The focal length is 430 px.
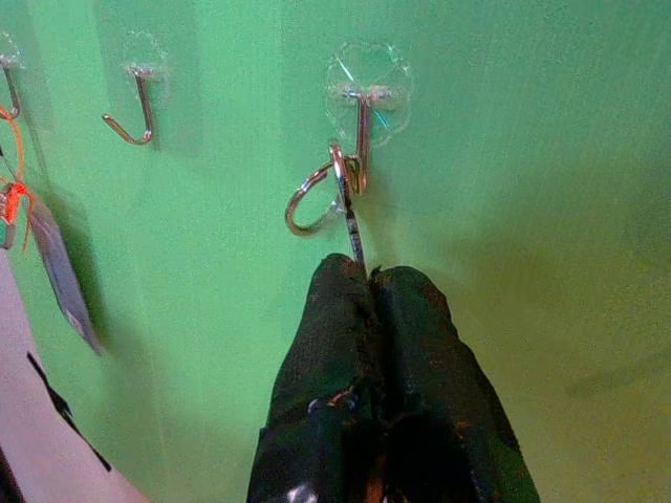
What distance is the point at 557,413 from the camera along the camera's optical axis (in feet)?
0.349

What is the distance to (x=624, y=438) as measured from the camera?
10.0cm

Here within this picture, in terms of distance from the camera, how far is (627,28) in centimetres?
7.5

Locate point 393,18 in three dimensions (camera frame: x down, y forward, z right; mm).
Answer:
(-51, 96, 13)

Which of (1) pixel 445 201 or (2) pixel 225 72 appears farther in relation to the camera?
(2) pixel 225 72

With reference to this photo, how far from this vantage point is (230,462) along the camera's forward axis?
21.0 centimetres

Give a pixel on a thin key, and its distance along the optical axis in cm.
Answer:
(350,215), 10.9 cm

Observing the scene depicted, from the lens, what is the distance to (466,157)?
0.097 meters

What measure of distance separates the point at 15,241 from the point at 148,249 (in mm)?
142

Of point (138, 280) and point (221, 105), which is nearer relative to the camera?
point (221, 105)

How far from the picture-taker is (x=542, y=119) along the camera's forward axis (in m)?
0.087

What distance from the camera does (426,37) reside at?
93 millimetres

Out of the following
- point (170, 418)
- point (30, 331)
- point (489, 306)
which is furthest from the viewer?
point (30, 331)

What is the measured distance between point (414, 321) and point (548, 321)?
0.043 meters

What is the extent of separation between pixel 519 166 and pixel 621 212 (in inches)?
0.85

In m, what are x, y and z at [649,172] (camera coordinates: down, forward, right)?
(-0.014, 0.080, 0.059)

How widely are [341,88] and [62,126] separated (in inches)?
5.82

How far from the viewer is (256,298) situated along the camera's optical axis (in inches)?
6.09
